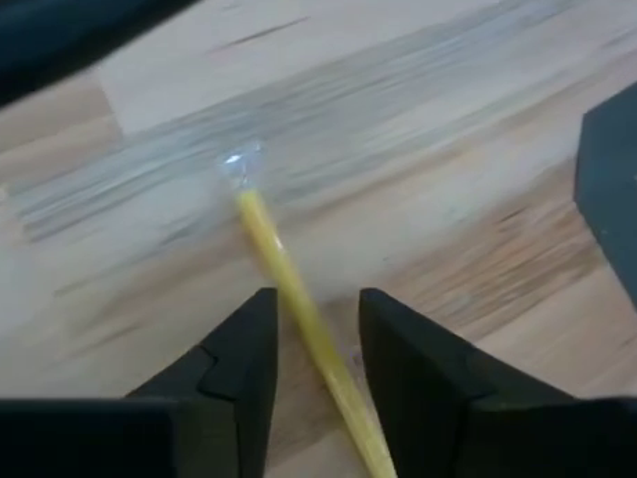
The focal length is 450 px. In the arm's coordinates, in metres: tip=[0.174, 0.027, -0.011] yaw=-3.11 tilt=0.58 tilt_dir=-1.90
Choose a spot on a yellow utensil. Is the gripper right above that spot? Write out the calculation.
Yellow utensil: at (281, 263)
Where the gripper would land: (307, 312)
Error right in the picture ≈ -0.008 m
Error up in the picture ≈ 0.013 m
Picture right, in the arm's axes = (cos(yaw), sin(yaw)) = (cos(-3.11), sin(-3.11)) = (-1.000, -0.032)
Picture up, in the arm's axes = (-sin(yaw), cos(yaw)) = (0.032, -1.000)
Move = error right · picture right + error up · picture up = -0.008 · (-1.000, -0.032) + 0.013 · (0.032, -1.000) = (0.008, -0.013) m
Target = tip + move = (0.174, 0.027) + (0.008, -0.013) = (0.182, 0.014) m
Distance to move = √(0.008² + (-0.013)²) = 0.015 m
Lined up (within 0.02 m)? 0.015 < 0.02, so yes
